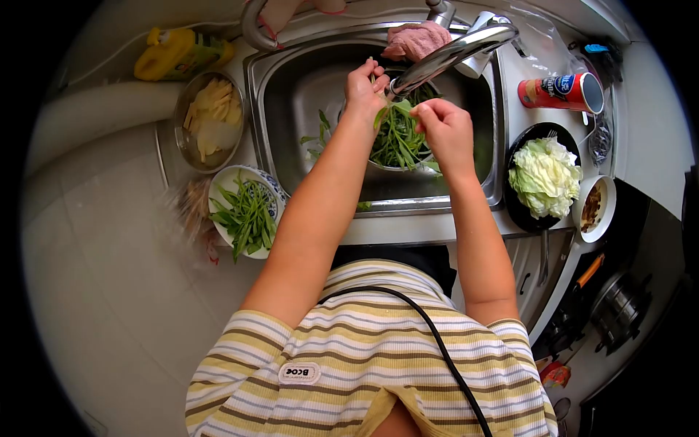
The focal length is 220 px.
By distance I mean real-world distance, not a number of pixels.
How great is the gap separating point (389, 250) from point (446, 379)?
40.2 cm

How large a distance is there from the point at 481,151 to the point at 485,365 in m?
0.51

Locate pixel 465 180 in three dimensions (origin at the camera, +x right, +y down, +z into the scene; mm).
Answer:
(129, -52, 249)

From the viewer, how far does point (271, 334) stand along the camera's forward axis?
0.18 metres

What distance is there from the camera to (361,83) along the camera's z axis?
0.961ft

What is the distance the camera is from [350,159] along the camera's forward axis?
11.77 inches

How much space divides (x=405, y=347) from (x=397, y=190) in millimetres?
420

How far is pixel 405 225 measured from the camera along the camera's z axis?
0.50 metres

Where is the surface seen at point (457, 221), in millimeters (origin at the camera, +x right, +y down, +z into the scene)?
(140, -3, 297)

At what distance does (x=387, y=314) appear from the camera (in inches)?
9.38

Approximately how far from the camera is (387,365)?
0.17 m

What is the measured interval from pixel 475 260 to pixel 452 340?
0.13m

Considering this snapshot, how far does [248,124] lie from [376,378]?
1.723 ft

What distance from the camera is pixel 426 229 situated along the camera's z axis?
499mm

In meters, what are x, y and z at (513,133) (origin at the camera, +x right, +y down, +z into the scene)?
(0.340, -0.198, 0.380)

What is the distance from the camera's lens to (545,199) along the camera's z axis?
0.34m

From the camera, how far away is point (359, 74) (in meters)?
0.29

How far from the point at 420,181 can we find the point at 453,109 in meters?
0.32
